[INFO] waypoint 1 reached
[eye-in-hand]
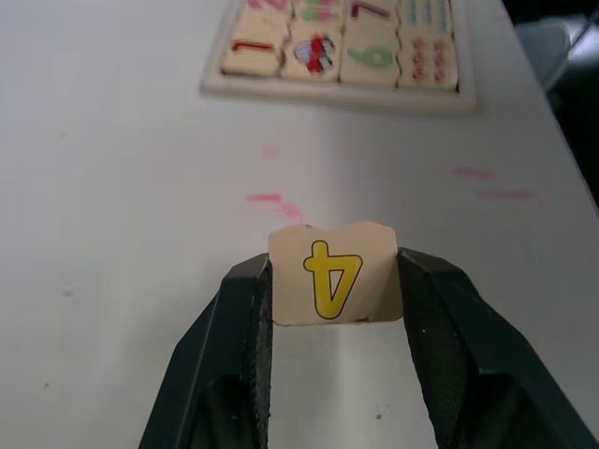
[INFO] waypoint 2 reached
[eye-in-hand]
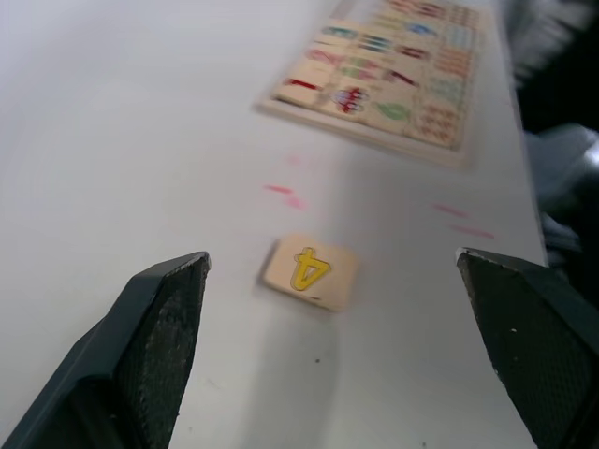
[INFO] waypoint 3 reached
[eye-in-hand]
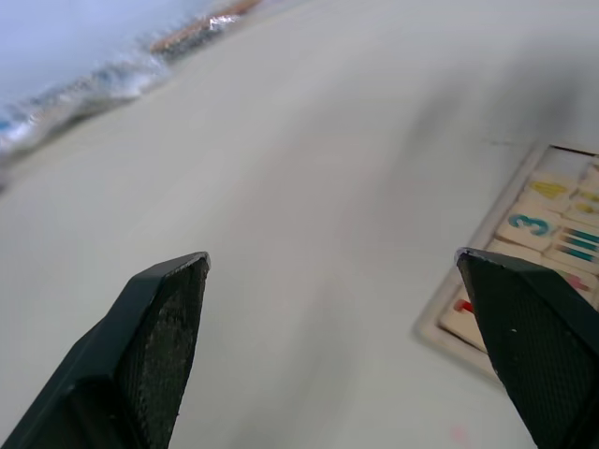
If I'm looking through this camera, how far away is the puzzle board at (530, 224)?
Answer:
0.222 metres
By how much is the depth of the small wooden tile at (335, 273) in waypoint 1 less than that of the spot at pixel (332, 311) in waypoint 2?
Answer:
0.053 metres
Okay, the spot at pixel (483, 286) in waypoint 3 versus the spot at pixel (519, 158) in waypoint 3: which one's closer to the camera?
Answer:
the spot at pixel (483, 286) in waypoint 3
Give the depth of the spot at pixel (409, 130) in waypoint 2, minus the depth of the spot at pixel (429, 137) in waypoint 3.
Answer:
-0.092 metres
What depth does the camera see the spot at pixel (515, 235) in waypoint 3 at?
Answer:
0.219 metres
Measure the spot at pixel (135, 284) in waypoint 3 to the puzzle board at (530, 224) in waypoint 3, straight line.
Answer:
0.230 metres
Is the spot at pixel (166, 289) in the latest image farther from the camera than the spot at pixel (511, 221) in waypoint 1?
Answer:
no
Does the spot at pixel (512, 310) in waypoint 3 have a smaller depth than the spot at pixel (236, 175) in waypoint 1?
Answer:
yes
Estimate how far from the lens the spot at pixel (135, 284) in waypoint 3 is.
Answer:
0.072 metres
